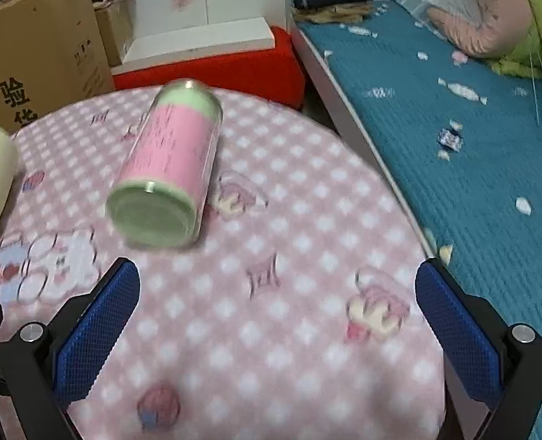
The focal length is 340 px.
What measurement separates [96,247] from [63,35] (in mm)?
860

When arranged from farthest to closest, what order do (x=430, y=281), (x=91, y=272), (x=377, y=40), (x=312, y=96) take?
(x=312, y=96), (x=377, y=40), (x=91, y=272), (x=430, y=281)

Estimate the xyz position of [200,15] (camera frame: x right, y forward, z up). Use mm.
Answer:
(-339, 1389, 948)

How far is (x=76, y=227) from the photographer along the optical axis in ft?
0.89

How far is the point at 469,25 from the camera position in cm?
100.0

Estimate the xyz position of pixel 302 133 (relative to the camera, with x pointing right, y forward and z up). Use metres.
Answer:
(0.031, 0.332, 0.085)

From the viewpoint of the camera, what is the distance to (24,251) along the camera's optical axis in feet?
0.84

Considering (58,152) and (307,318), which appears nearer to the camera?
(307,318)

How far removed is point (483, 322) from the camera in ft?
0.24

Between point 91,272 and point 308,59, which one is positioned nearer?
point 91,272

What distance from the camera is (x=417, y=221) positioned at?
632 millimetres

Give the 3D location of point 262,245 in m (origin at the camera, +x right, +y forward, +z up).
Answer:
(-0.006, 0.254, -0.019)

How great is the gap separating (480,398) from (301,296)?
0.16 m

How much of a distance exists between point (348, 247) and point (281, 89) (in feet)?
4.20

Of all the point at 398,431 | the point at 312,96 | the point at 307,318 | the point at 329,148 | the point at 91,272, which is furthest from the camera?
the point at 312,96

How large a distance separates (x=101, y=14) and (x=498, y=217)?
4.576ft

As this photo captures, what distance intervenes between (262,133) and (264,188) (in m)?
0.08

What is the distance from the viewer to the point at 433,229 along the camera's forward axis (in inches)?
23.40

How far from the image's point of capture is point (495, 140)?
733 millimetres

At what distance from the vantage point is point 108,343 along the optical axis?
0.09 meters

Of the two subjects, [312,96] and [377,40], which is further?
[312,96]

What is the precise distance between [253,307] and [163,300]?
0.06 m

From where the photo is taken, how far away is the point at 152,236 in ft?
0.79
